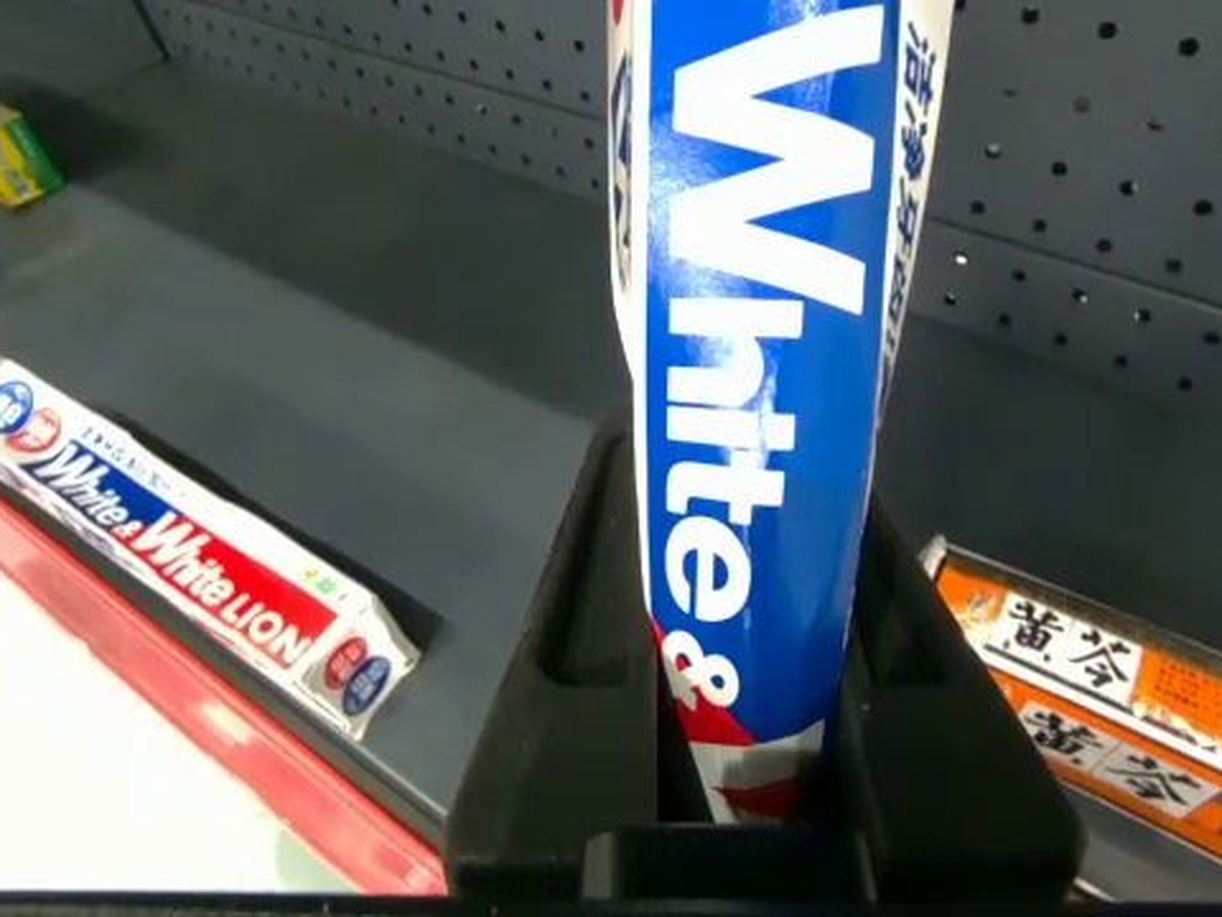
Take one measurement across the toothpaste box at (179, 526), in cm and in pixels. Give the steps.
Actual size ≈ 3.5 cm
Edge pixels: (140, 579), (207, 489)
Size in pixels = √((207 − 140)² + (579 − 489)²) = 112 px
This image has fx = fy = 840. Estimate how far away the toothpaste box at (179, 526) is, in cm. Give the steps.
Distance = focal length × actual size / size in pixels = 840 × 3.5 / 112 = 26.2 cm
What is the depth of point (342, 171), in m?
0.465
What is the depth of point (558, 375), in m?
0.357
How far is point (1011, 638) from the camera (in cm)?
21.6
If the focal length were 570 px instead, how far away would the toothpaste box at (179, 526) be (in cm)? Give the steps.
Distance = focal length × actual size / size in pixels = 570 × 3.5 / 112 = 17.8 cm
